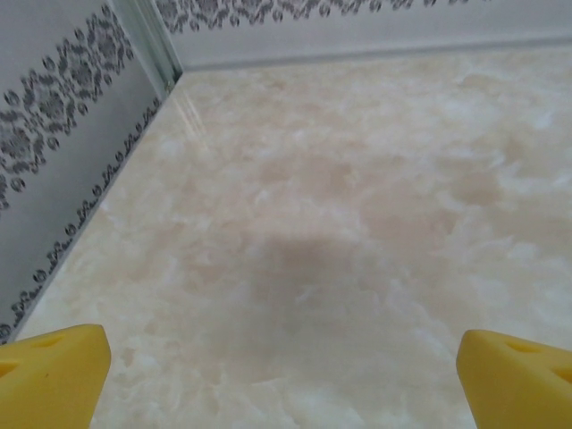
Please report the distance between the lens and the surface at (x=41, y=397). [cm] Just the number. 7.0
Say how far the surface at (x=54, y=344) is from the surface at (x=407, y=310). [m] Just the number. 0.209
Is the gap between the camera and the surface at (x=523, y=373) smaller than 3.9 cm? No.
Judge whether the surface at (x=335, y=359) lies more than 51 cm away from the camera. No.
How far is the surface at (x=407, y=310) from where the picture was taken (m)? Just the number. 0.233
